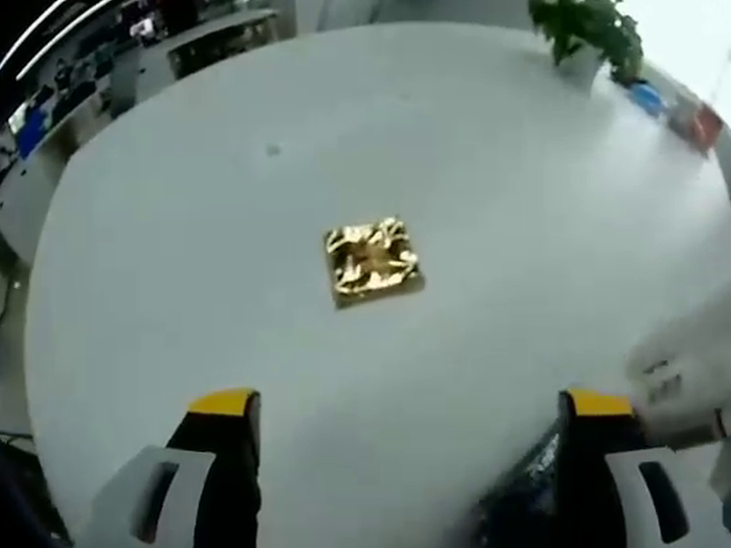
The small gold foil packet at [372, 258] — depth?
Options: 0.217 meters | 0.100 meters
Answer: 0.217 meters
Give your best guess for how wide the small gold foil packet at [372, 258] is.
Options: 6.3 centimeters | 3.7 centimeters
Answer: 6.3 centimeters
